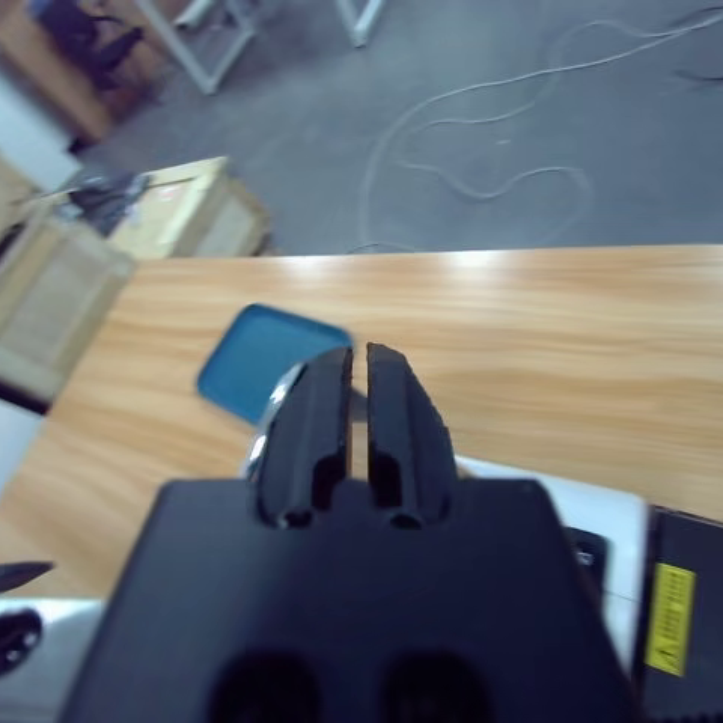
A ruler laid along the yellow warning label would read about 1.8 inches.
